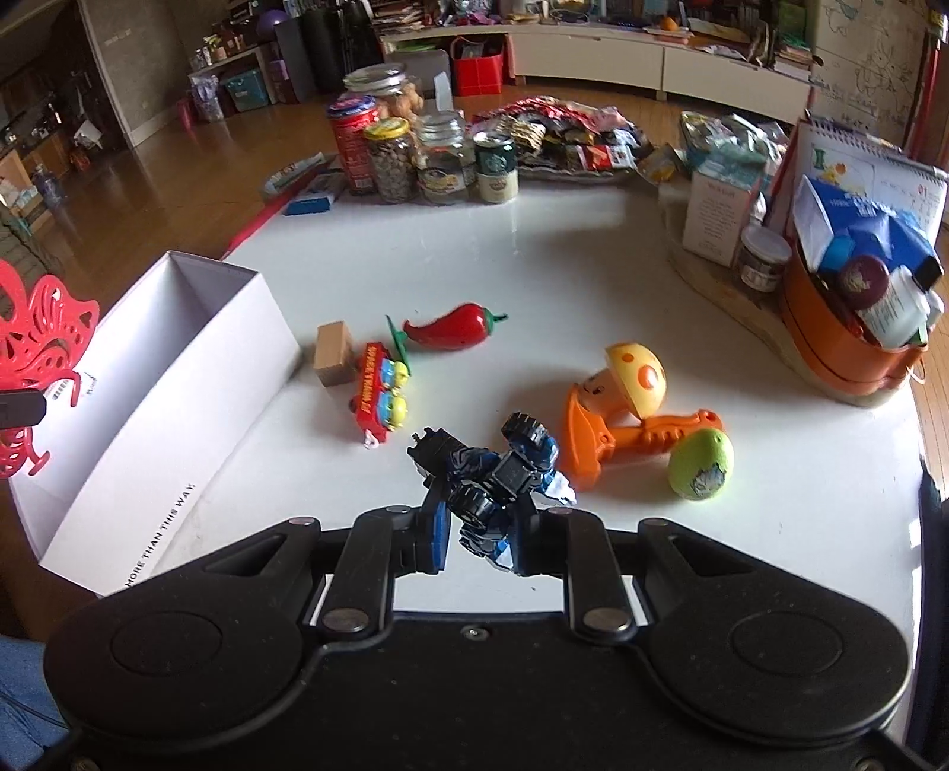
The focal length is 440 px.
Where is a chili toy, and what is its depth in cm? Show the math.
Position in the image: (469, 325)
Opposite edges: (413, 341), (505, 314)
Apparent span = √((505 − 413)² + (341 − 314)²) = 96 px
Real span ≈ 9.2 cm
Distance = focal length × real span ÷ apparent span = 440 × 9.2 ÷ 96 = 42.2 cm
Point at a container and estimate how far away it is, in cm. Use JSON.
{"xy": [350, 113], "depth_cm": 53.9}
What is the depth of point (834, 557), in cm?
26.4
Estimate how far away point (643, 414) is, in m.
0.33
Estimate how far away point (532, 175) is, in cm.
60.8
